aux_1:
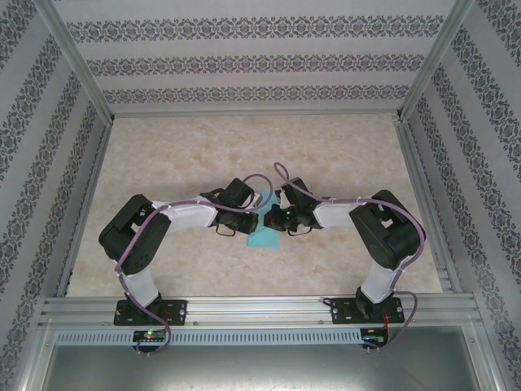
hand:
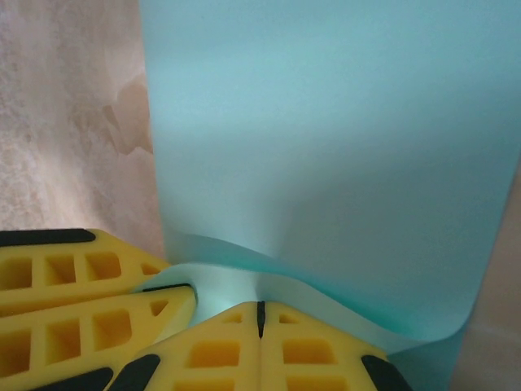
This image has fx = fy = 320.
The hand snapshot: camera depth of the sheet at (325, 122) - 7 centimetres
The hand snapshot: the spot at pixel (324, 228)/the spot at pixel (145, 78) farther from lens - the spot at pixel (145, 78)
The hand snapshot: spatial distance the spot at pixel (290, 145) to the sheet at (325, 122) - 1 centimetre
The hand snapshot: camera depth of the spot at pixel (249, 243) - 9 centimetres
